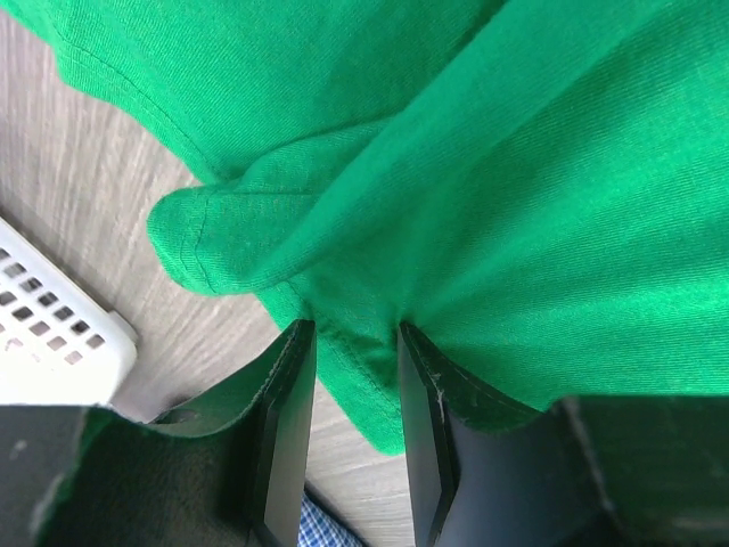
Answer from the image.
Is the green hem near (365, 389) positioned less than 3in from the arm's fingertips? Answer yes or no.
=> Yes.
